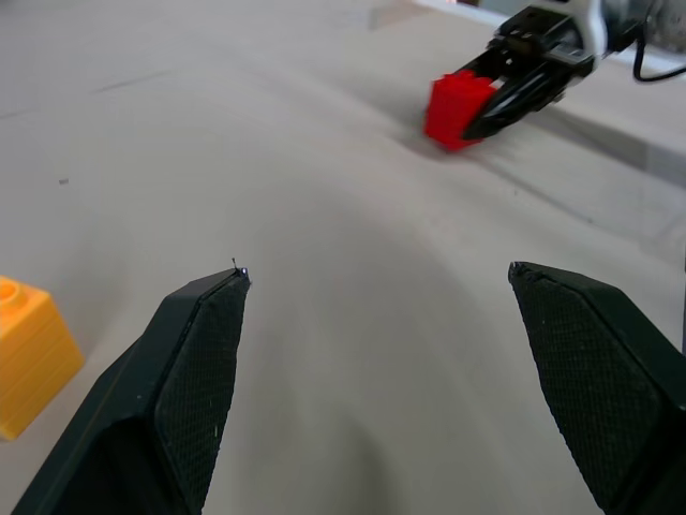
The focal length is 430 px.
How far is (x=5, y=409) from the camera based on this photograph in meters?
0.131

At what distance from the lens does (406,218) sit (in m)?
0.245

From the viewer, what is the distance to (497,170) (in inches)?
11.56

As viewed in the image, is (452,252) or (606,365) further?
(452,252)

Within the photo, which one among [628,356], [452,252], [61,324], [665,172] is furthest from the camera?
[665,172]

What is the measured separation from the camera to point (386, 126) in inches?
12.65

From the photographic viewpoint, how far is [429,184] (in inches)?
10.74

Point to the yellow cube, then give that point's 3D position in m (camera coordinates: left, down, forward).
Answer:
(28, 354), at (0.099, 0.030, 0.132)

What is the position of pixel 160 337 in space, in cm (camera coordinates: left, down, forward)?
(2.9, 1.2, 6.7)

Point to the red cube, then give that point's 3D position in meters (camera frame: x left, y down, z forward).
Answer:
(458, 109), at (-0.075, -0.097, 0.273)

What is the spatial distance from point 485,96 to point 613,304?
23.0 cm

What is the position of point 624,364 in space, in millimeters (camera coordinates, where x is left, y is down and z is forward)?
(-42, 16, 62)

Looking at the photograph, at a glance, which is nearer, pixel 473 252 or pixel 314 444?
pixel 314 444

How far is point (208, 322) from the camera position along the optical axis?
74 millimetres

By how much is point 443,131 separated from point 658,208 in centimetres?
15.3

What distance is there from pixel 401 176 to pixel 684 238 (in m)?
0.178

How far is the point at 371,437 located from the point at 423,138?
0.752 feet

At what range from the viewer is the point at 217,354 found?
0.078 m

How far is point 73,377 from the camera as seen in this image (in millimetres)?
157
